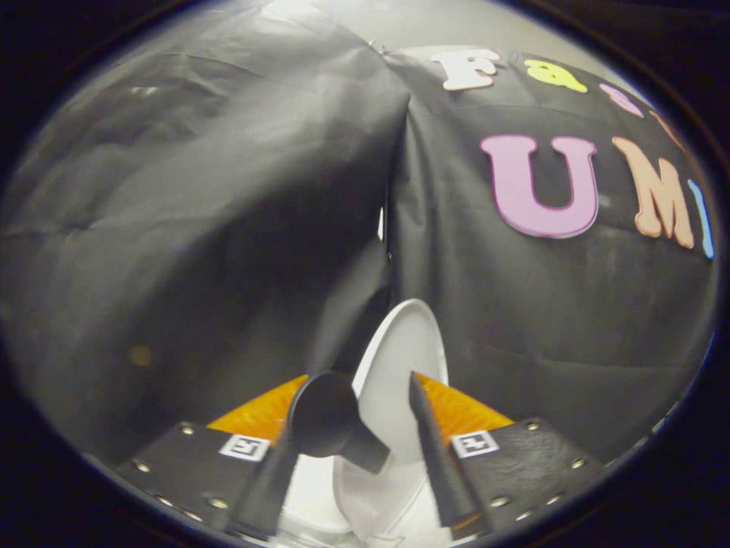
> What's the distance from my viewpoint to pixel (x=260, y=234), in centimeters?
The depth is 31.4 cm.
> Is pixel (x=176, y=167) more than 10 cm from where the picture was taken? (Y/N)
Y
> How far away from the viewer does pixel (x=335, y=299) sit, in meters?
0.477 m.
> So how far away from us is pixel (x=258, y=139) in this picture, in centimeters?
Looks like 30.2 cm.
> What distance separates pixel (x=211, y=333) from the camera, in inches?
It's about 10.3 in away.
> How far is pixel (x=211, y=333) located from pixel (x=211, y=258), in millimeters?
Looks like 108 mm.
